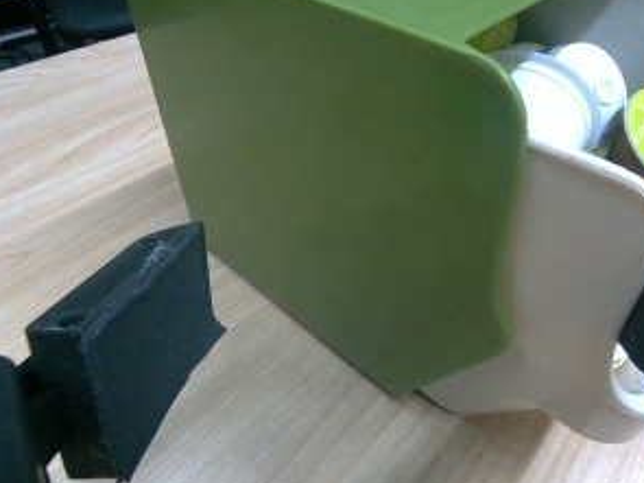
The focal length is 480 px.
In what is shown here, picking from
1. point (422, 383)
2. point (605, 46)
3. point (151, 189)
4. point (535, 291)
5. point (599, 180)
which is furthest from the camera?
point (151, 189)

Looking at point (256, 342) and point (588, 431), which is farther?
point (256, 342)

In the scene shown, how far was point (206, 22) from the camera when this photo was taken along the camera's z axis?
13.0 cm

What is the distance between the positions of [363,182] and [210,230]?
108 mm

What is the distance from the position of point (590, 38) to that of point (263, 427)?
0.620 feet

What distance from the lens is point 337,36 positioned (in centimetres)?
9.7

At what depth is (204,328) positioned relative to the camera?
0.097 m

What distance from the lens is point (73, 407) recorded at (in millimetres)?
69

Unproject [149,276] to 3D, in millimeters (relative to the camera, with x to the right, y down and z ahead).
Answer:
(-28, 6, 80)

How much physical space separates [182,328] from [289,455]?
90mm

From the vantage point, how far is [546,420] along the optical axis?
6.38 inches

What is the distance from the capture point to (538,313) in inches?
3.57

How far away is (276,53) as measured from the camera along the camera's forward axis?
4.51 inches

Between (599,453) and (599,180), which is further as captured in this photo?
(599,453)

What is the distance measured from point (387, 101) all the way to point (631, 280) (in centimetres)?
5.7

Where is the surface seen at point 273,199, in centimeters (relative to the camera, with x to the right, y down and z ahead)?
(-1.5, -1.3, 15.4)

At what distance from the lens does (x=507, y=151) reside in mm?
81

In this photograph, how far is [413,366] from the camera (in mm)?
146

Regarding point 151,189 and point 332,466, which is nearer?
point 332,466

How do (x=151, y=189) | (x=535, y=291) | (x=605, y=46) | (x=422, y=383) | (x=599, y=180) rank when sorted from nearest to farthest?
(x=599, y=180) → (x=535, y=291) → (x=422, y=383) → (x=605, y=46) → (x=151, y=189)

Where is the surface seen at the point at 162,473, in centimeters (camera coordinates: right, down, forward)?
(-5.0, 7.4, 15.8)

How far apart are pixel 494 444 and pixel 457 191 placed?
0.107 meters

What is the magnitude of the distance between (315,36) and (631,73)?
0.140m
